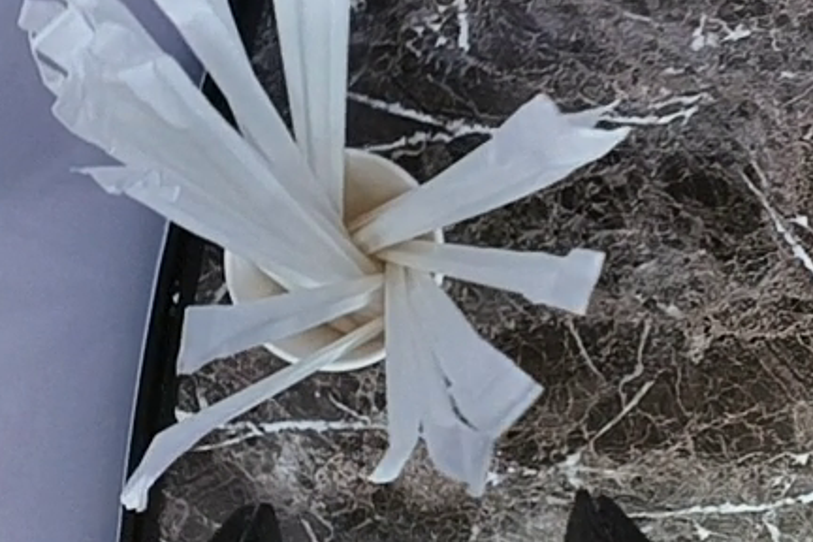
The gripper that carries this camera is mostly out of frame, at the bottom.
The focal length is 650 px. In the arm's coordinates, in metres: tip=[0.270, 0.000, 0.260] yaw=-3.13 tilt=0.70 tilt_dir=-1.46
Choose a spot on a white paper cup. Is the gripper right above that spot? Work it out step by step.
White paper cup: pixel (377, 179)
Where the gripper would land: (459, 417)
Error right in the picture: about -0.029 m
Error up in the picture: about 0.102 m
Picture right, in the arm's axes = (cos(yaw), sin(yaw)) = (cos(-3.13), sin(-3.13)) = (-1.000, -0.012)
Picture up, in the arm's axes = (-sin(yaw), cos(yaw)) = (0.012, -1.000)
Move = error right * picture right + error up * picture up = -0.029 * (-1.000, -0.012) + 0.102 * (0.012, -1.000) = (0.030, -0.102) m
New position = tip + move = (0.270, 0.000) + (0.030, -0.102) = (0.300, -0.102) m
Distance to move = sqrt(0.030^2 + (-0.102)^2) = 0.106 m
Lined up (within 0.02 m)? 0.106 >= 0.02, so no
